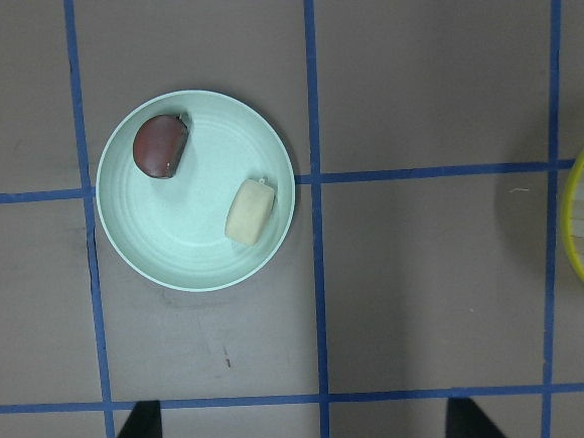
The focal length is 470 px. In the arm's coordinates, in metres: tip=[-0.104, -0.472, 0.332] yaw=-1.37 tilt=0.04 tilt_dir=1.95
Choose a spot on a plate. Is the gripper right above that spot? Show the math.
Plate: pixel (164, 226)
Spot straight below the gripper: (289, 261)
Offset right in the picture ≈ -0.131 m
Offset up in the picture ≈ 0.039 m
Picture right, in the arm's axes = (cos(yaw), sin(yaw)) = (cos(-1.37), sin(-1.37)) = (0.199, -0.980)
Picture up, in the arm's axes = (-sin(yaw), cos(yaw)) = (0.980, 0.199)
Move = offset right × picture right + offset up × picture up = -0.131 × (0.199, -0.980) + 0.039 × (0.980, 0.199) = (0.012, 0.136) m
New position = tip + move = (-0.104, -0.472) + (0.012, 0.136) = (-0.092, -0.336) m
Length of the move = √(0.012² + 0.136²) = 0.137 m
Lined up (within 0.02 m)? 0.137 ≥ 0.02, so no
